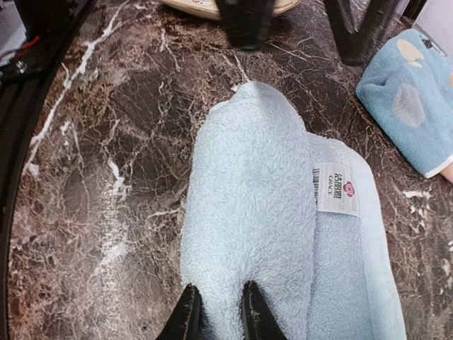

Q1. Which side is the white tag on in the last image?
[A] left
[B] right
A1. [B] right

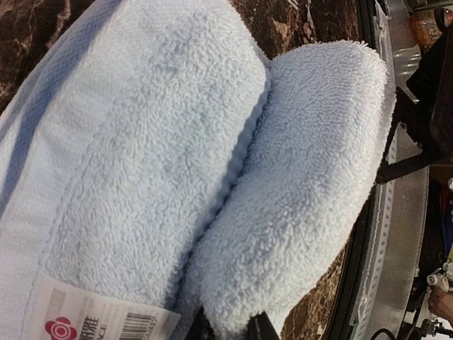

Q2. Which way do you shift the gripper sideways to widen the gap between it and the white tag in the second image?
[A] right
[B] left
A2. [A] right

